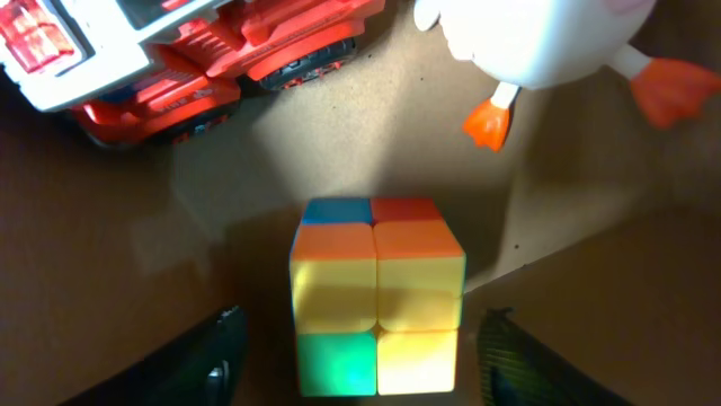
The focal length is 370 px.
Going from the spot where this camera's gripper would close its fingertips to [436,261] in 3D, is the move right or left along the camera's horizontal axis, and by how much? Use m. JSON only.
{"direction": "right", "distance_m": 0.021}

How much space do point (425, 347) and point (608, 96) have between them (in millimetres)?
113

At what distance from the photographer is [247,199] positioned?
0.14 metres

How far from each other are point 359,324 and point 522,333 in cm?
4.3

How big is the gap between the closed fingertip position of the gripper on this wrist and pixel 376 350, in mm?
14

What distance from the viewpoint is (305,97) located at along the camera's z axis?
0.13m

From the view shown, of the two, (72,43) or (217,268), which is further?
(217,268)

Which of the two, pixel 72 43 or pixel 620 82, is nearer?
pixel 72 43

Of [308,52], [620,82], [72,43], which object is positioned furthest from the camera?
[620,82]

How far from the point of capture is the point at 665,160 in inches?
5.56

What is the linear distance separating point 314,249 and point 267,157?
2.09 inches

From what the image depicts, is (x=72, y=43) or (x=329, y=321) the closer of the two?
(x=72, y=43)

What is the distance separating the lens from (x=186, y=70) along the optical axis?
80 mm

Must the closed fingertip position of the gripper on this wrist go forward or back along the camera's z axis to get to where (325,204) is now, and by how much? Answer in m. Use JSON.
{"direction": "forward", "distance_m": 0.041}

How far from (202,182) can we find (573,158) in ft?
0.47

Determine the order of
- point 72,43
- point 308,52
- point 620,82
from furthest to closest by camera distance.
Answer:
point 620,82, point 308,52, point 72,43

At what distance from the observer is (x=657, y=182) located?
0.14 m

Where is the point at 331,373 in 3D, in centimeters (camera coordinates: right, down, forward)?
(-0.7, 5.0, 10.6)

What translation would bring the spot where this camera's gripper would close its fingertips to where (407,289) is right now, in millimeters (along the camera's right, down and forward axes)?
(14, -11, 5)

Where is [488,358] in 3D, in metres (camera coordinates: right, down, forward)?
(0.031, 0.037, 0.087)

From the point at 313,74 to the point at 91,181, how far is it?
0.247 feet

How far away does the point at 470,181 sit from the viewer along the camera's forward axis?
0.14 metres

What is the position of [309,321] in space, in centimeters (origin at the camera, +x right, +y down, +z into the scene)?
(-1.3, 3.3, 10.2)

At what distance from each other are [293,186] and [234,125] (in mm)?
31

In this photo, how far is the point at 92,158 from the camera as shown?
0.11 m

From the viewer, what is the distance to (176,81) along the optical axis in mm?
84

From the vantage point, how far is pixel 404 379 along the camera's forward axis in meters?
0.11
